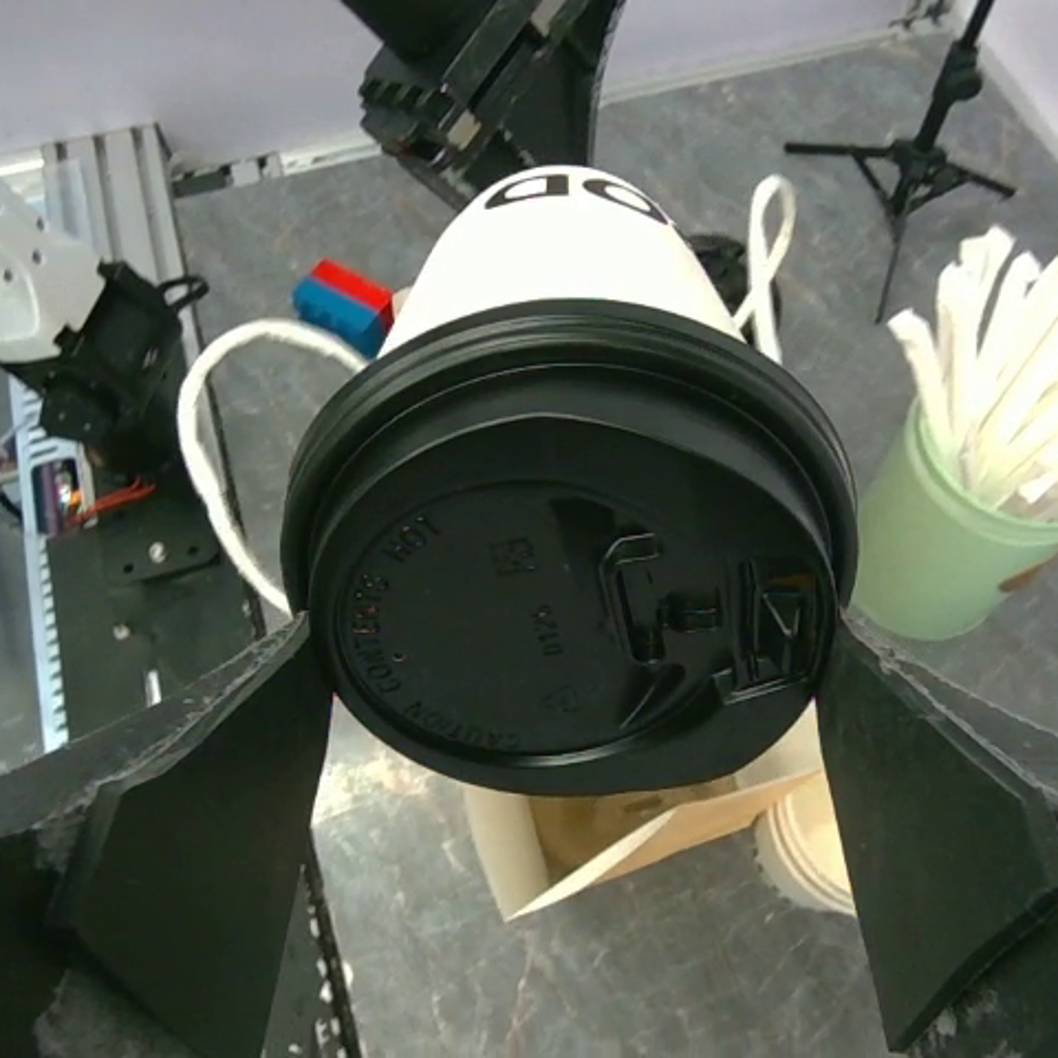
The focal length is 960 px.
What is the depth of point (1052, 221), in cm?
76.5
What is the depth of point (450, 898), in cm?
51.9
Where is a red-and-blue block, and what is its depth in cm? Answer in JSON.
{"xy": [344, 303], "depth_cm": 66.1}
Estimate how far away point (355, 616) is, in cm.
13.6
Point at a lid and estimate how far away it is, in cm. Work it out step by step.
Location: (571, 519)
Opposite edges: (285, 547), (851, 547)
Size in the image = 851 - 285 = 566 px
Real size: about 8.2 cm
Distance = focal length * real size / size in the image = 960 * 8.2 / 566 = 13.9 cm
